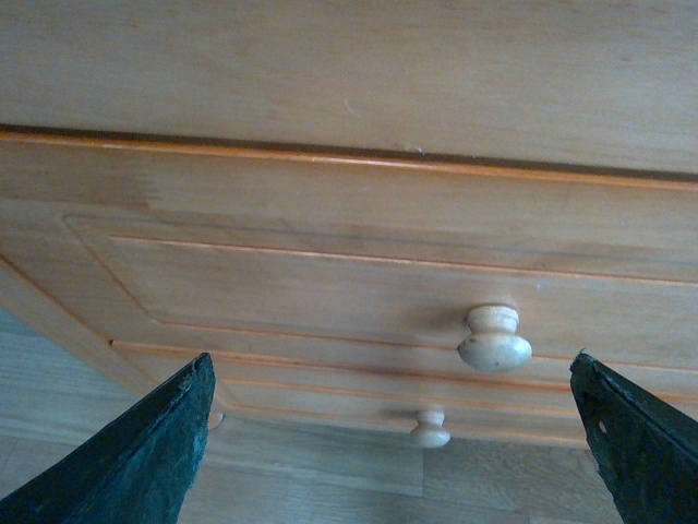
(1) Work out how far the spot at pixel (76, 336) is from the camera's viewpoint. Answer in cm.
Solution: 23.2 cm
(2) Estimate the distance from the camera to the spot at pixel (105, 171). Answer in cm.
Solution: 11.7 cm
(3) So how far away from us is the spot at pixel (664, 317) in this picture? Answer in cm.
Solution: 15.1 cm
(4) Find the distance between the spot at pixel (664, 317) and the spot at pixel (351, 142). Answer in cm.
Solution: 13.0 cm
(5) Which one is closer to the lens, the spot at pixel (682, 64) or the spot at pixel (398, 181), in this image?
Solution: the spot at pixel (682, 64)
(6) What's the distance to the spot at pixel (351, 142) from the camera position? Answer in cm.
Solution: 10.1 cm
